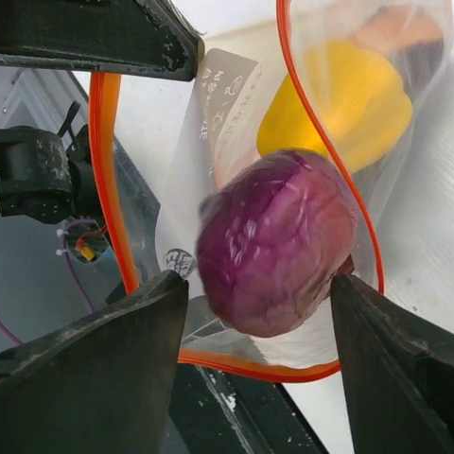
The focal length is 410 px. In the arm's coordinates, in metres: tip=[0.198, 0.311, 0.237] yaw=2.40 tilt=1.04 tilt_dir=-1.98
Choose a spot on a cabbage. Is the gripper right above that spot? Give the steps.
Cabbage: pixel (277, 236)
Going straight down, the gripper lands at: (257, 275)
Offset right in the image ≈ 0.021 m
Offset up in the image ≈ 0.013 m
Image right, in the arm's axes = (cos(yaw), sin(yaw)) = (cos(2.40), sin(2.40)) = (-0.737, 0.675)
Image up, in the arm's axes = (-sin(yaw), cos(yaw)) = (-0.675, -0.737)
Move = offset right × image right + offset up × image up = 0.021 × (-0.737, 0.675) + 0.013 × (-0.675, -0.737) = (-0.024, 0.005) m
Goal = tip + move = (0.198, 0.311) + (-0.024, 0.005) = (0.174, 0.316) m
Length of the move = √((-0.024)² + 0.005²) = 0.025 m
Lined up (within 0.02 m)? 0.025 ≥ 0.02, so no
